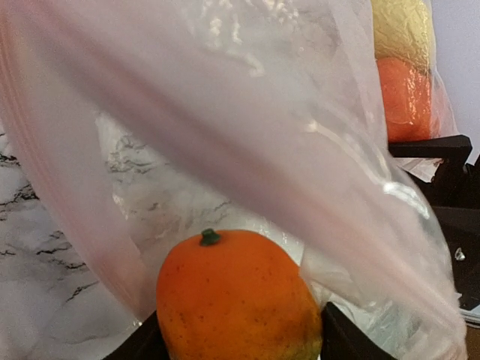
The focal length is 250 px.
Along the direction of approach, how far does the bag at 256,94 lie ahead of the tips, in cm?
7.8 centimetres
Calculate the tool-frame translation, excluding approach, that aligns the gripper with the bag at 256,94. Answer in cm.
right by 0.5 centimetres, up by 7.8 centimetres
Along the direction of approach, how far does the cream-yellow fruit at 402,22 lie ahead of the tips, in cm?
13.9 centimetres
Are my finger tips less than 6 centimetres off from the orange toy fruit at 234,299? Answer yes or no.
yes
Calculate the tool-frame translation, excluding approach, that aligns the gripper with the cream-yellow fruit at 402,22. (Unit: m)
right by 0.135 metres, up by 0.151 metres
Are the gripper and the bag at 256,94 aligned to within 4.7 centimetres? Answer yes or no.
no
